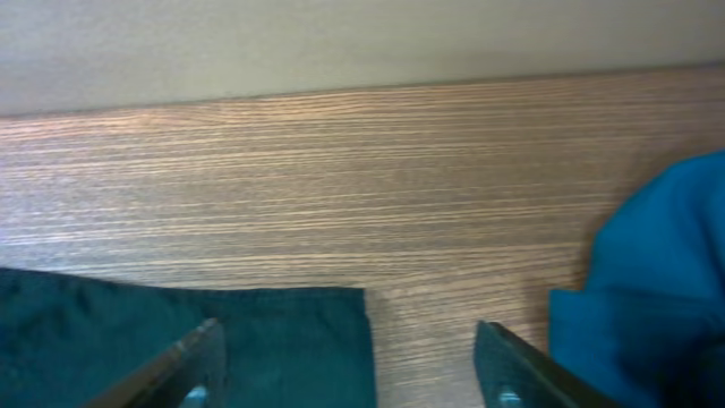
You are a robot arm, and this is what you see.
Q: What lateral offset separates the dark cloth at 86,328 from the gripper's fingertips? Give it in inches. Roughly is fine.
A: 5 inches to the left
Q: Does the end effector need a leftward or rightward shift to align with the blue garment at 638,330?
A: Right
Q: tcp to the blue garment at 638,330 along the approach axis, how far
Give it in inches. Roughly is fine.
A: ~3 inches
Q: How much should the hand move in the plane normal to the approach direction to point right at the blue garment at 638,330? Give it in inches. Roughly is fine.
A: 6 inches to the right, 3 inches down
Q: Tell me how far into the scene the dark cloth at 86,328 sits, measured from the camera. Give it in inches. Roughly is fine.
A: ~7 inches
